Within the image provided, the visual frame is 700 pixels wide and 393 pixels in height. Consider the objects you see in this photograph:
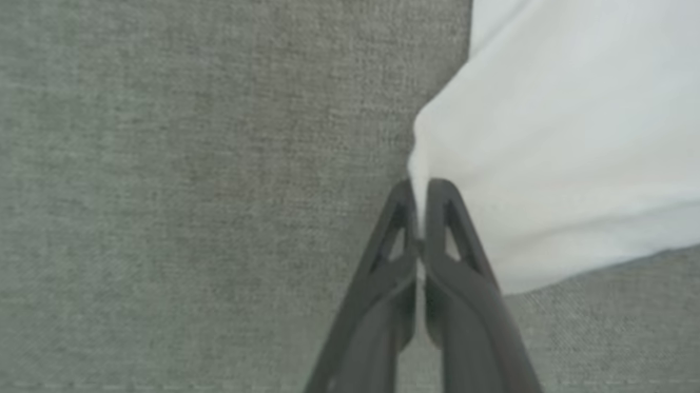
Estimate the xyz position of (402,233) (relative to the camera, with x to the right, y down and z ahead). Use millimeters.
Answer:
(9, 7, 93)

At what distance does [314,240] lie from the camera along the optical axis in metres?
0.109

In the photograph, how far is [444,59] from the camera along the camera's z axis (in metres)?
0.104

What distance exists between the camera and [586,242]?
0.359 ft

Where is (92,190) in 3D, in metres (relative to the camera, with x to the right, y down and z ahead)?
(-0.049, -0.002, 0.106)

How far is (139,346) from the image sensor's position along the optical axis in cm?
11.1

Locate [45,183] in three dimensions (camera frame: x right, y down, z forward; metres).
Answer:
(-0.058, -0.003, 0.105)

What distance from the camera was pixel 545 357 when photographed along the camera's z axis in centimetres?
12.0

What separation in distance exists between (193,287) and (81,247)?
22 millimetres

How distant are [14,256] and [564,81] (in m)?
0.114

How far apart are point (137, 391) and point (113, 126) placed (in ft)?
0.175

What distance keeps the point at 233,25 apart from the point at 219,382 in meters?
0.073

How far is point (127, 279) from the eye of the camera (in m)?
0.109

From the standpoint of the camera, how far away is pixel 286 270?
110 mm

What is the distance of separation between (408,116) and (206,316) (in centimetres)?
5.8

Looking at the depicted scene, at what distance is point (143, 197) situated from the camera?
10.7 cm

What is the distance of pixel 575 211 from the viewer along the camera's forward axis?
0.348 ft
